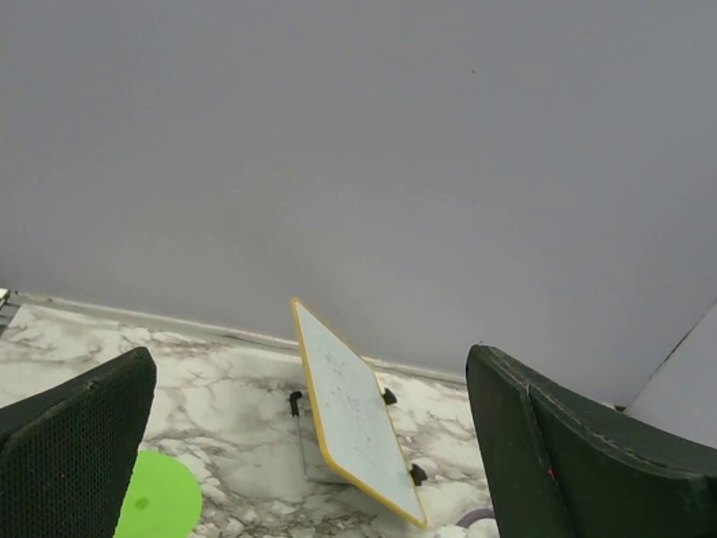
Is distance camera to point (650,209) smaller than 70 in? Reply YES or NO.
YES.

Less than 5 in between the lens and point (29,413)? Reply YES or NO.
YES.

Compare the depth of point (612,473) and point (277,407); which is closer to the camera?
point (612,473)

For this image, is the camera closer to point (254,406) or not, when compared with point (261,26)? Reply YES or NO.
NO.

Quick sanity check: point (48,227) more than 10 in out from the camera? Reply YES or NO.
YES.

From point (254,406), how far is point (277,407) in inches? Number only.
1.4

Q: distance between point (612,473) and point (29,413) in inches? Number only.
3.8

